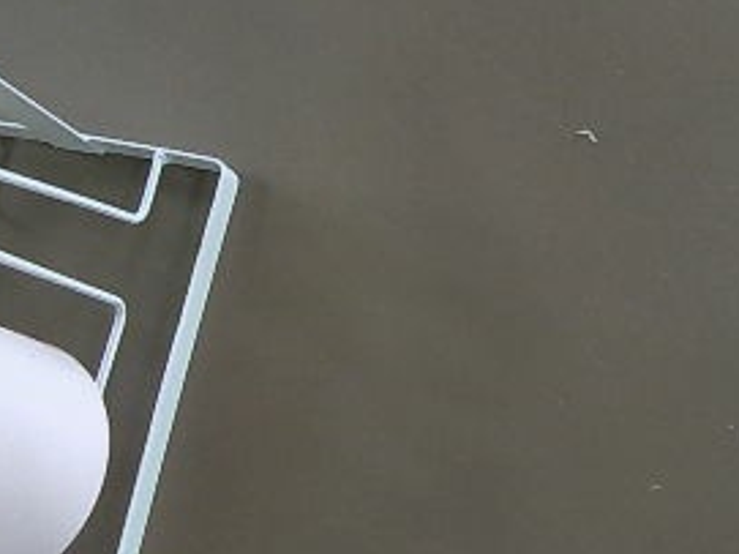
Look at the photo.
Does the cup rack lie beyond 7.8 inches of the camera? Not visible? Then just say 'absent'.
Yes.
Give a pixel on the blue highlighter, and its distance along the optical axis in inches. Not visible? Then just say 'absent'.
absent
